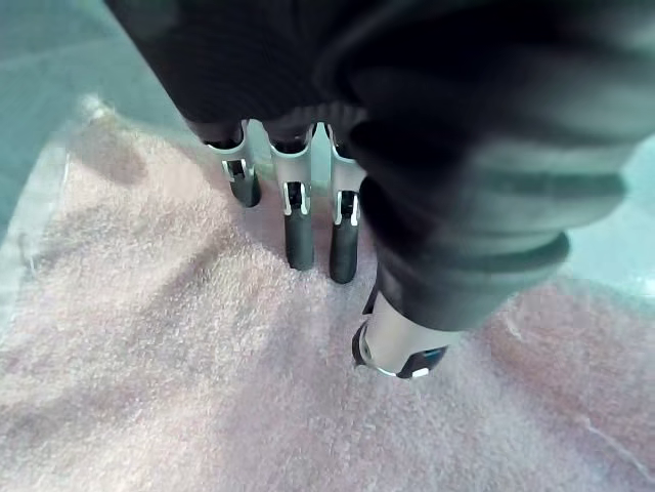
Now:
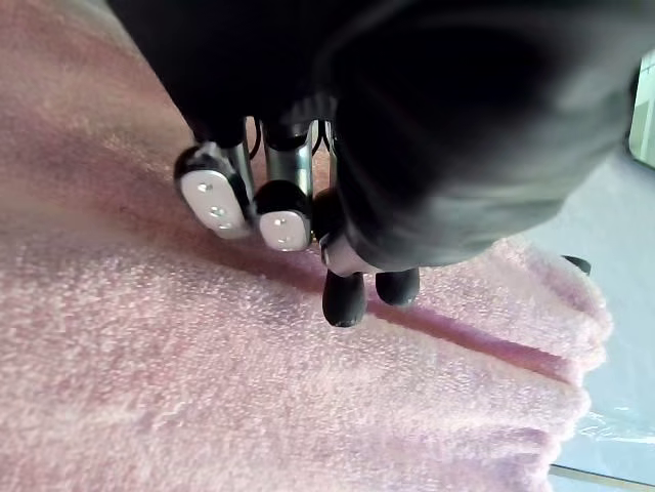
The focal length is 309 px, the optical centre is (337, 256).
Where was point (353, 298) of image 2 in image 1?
moved
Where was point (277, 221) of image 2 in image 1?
moved
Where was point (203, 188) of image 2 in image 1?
moved
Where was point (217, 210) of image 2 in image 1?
moved
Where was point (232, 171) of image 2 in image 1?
on the gripper
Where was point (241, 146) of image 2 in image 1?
on the gripper
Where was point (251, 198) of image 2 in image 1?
on the gripper
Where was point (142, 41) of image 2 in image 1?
on the gripper
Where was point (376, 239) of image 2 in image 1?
on the gripper
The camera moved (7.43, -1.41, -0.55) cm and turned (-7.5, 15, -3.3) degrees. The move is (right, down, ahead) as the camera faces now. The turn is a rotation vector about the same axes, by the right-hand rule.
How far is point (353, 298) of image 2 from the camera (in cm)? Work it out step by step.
Same point in image 1: it moved, so can't triangulate
Depth by eye ≈ 12.4 cm
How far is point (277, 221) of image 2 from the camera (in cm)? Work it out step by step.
Same point in image 1: it moved, so can't triangulate
Depth by eye ≈ 10.6 cm
